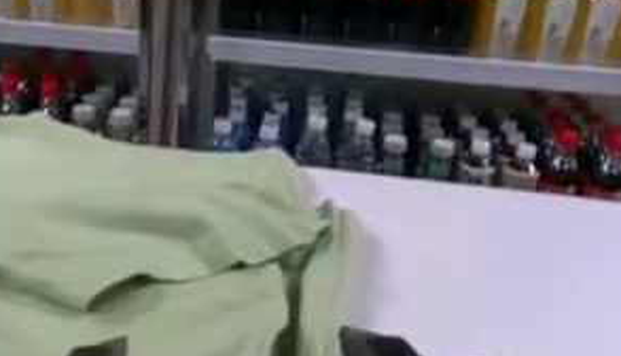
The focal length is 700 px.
Input: How far into the scene is the spot at pixel (181, 136), counting from the camera?
Output: Depth: 119.3 cm.
Input: How far into the scene is the spot at pixel (617, 56), counting from the camera?
Output: Depth: 118.4 cm.
Input: How far into the scene is the spot at pixel (488, 172), counting from the camera?
Output: Depth: 122.2 cm.
